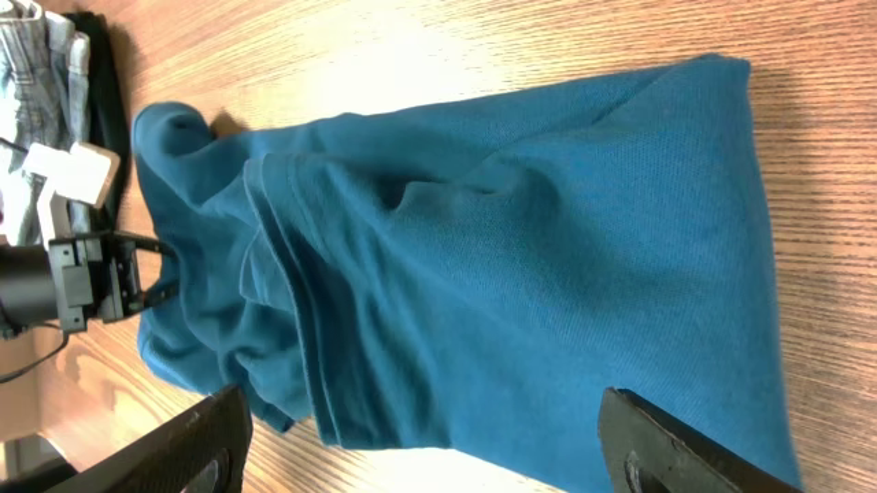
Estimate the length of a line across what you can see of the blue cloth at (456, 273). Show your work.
Real span ~ 18.2 cm
Edge pixels: (442, 104), (472, 453)
Span in pixels = sqrt((472 - 442)**2 + (453 - 104)**2) = 350 px
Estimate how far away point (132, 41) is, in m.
0.443
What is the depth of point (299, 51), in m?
0.303
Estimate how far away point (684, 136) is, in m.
0.158
